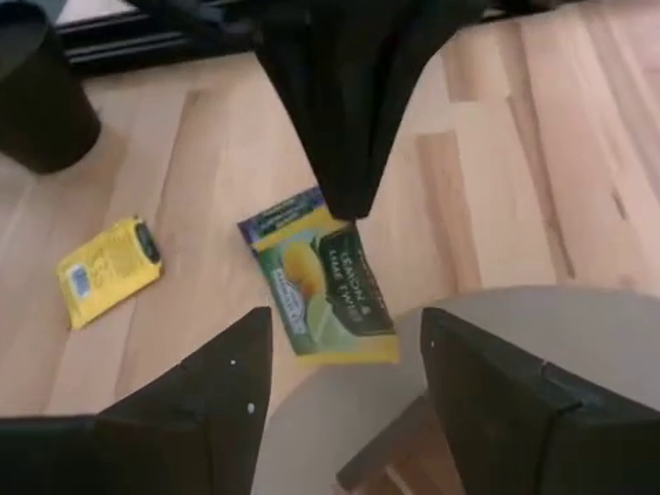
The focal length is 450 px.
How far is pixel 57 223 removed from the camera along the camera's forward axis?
1.163ft

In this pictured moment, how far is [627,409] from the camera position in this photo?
63 millimetres

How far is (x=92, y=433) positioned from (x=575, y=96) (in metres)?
0.382

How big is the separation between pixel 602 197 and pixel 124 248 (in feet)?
1.082

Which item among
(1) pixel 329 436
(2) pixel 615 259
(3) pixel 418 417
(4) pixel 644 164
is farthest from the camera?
(4) pixel 644 164

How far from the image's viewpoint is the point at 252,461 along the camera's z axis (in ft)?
0.270

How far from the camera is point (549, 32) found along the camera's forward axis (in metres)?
0.373

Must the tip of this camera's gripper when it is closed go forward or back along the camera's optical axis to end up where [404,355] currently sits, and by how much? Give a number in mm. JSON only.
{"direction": "forward", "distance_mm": 147}

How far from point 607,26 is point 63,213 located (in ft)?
1.533

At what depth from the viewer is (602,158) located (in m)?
0.305

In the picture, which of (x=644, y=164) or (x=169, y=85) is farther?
(x=169, y=85)

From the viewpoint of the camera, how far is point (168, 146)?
37.8 cm

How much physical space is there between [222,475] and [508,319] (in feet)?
0.749

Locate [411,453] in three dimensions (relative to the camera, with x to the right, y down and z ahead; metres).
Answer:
(0.041, 0.103, 0.224)

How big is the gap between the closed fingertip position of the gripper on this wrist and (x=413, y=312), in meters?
0.166

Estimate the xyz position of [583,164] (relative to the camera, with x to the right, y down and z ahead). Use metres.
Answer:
(0.170, -0.056, 0.305)

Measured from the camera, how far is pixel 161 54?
430 mm

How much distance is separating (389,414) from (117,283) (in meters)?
0.205

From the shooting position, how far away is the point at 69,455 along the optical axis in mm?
34

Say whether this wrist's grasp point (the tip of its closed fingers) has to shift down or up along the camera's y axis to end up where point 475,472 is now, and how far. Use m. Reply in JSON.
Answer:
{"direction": "down", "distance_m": 0.022}

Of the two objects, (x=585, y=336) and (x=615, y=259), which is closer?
(x=585, y=336)

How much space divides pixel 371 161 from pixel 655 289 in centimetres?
20.4

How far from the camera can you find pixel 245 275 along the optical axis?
11.88 inches

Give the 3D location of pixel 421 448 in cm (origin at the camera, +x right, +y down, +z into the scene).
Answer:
(4.6, 10.1, 22.4)

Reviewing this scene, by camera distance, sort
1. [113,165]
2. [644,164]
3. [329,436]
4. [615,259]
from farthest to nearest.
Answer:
[113,165] → [644,164] → [615,259] → [329,436]

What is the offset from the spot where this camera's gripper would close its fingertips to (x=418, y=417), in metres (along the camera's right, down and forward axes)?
(0.031, 0.050, 0.073)

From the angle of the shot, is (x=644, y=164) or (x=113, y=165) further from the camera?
(x=113, y=165)
